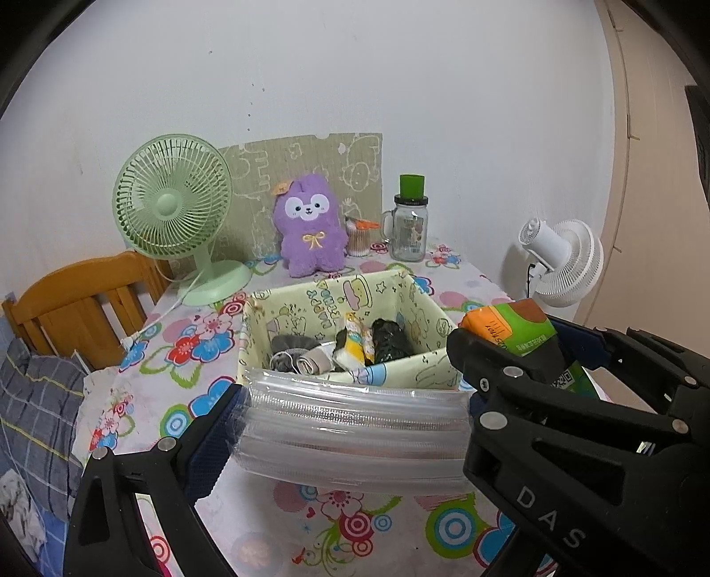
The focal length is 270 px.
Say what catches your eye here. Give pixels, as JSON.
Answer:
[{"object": "glossy clear ribbed plastic pack", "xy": [355, 435]}]

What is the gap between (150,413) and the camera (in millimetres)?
256

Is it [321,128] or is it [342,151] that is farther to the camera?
[342,151]

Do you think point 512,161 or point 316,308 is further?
point 512,161

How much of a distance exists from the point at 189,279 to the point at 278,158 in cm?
32.9

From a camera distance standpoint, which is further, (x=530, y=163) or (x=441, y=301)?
(x=530, y=163)

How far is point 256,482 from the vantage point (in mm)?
207

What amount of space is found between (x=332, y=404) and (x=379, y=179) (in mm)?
611

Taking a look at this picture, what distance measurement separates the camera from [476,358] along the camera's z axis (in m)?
0.100

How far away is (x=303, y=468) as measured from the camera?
8.7cm

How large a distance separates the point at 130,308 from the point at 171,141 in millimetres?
511

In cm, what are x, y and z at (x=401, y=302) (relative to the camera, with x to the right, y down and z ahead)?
(5.4, -0.9, 33.8)

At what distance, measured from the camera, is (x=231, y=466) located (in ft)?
0.713

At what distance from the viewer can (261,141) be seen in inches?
19.13

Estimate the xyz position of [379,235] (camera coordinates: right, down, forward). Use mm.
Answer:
(55, -191, 670)

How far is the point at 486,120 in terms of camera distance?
551mm

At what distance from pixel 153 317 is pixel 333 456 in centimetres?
52.9

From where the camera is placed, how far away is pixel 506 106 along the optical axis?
1.732ft
